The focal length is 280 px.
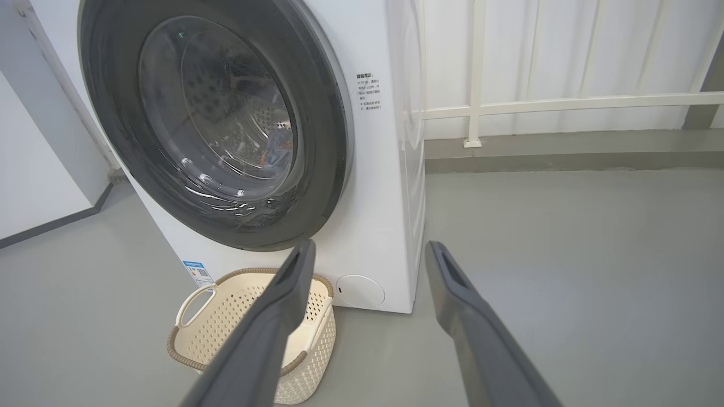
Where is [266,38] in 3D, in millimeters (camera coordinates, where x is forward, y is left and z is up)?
(329, 113, 197)

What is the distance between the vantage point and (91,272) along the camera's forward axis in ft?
3.048

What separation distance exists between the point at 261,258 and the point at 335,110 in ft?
1.295

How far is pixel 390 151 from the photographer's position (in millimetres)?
398

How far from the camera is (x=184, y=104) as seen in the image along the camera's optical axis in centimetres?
51.7

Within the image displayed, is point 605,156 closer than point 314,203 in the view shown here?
No

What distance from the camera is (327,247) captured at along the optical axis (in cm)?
53.3

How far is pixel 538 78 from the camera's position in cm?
105.2

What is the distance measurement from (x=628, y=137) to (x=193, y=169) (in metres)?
1.496

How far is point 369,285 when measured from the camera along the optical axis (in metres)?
0.559

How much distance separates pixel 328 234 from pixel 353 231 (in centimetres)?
4.9

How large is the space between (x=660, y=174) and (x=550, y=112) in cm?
43.5

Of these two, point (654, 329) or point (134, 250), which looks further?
point (134, 250)

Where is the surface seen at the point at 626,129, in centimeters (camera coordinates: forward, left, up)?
(109.8, -107.9, 30.2)

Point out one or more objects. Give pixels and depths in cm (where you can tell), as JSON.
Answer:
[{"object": "white wall", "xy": [34, 169]}, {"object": "white railing", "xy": [566, 104], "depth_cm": 106.0}]

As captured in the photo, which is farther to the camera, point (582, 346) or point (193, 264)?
point (193, 264)

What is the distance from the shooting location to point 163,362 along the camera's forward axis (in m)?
0.587

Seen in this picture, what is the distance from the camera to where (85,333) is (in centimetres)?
69.3
